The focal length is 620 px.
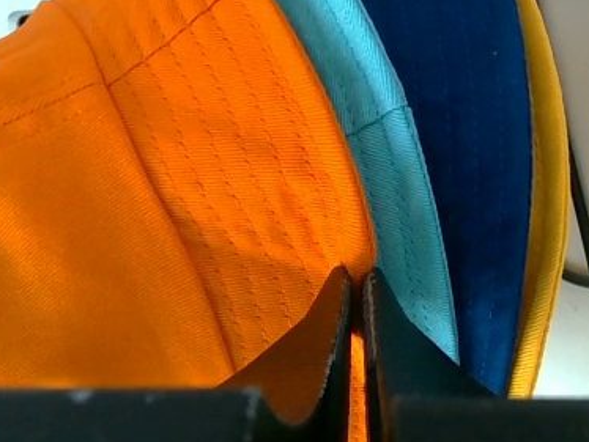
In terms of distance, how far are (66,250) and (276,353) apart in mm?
94

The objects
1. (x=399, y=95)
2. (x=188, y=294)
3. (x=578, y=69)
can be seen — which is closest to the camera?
(x=399, y=95)

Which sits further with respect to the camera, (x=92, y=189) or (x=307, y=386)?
(x=92, y=189)

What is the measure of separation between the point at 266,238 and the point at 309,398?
8.6 centimetres

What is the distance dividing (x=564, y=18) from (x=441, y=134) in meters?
0.155

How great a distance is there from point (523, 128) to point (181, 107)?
0.286ft

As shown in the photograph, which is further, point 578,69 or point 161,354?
point 578,69

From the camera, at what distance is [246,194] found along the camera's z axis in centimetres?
15.8

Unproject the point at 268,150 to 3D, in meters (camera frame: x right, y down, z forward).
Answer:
(-0.006, -0.017, 0.152)

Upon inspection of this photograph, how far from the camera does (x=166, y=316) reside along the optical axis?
0.545ft

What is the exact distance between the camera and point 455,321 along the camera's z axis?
0.141 meters

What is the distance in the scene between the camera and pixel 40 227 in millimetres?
168

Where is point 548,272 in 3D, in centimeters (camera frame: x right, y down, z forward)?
(6.2, 1.3, 14.6)

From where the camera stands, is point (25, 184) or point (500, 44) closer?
point (500, 44)

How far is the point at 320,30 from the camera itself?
0.144 m

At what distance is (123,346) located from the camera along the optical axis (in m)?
0.166

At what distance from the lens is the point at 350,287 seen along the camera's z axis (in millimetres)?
130

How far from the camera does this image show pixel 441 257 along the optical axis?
0.450 ft

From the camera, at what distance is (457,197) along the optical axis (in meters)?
0.143

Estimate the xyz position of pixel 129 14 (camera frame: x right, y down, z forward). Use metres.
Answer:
(-0.045, -0.057, 0.174)

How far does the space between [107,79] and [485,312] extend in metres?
0.119

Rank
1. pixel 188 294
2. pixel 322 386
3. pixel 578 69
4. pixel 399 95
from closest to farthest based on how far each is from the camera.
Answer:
pixel 322 386
pixel 399 95
pixel 188 294
pixel 578 69
